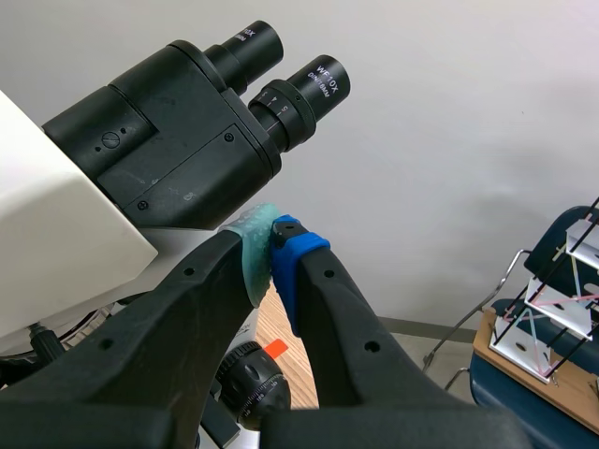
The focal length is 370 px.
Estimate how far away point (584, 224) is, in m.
0.87
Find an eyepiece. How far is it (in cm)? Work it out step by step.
Position in the image: (253, 51)
Opposite edges: (235, 36), (262, 73)
Size in pixels = √((262 − 235)² + (73 − 36)²) = 46 px
Actual size ≈ 2.6 cm
Depth = focal length × actual size / size in pixels = 370 × 2.6 / 46 = 20.9 cm
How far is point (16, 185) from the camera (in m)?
0.11
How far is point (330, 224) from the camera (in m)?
1.22
